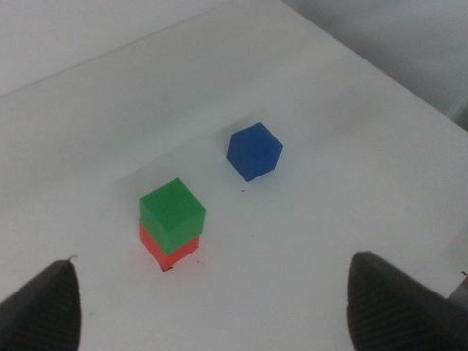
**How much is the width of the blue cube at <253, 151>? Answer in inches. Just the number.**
2.6

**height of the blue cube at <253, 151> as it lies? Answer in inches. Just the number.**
1.9

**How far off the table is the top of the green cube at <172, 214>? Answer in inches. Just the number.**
4.0

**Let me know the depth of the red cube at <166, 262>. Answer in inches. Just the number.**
19.7

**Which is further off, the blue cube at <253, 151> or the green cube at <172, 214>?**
blue cube

